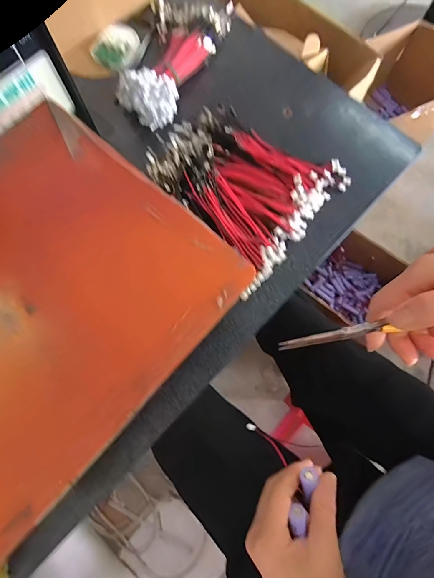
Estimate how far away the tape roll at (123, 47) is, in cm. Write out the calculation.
Edge pixels: (96, 38), (143, 56)
Real span ≈ 5.9 cm
Apparent span = √((143 − 96)² + (56 − 38)²) = 50 px
Focal length ≈ 320 px
Depth = focal length × real span / apparent span = 320 × 5.9 / 50 = 37.8 cm
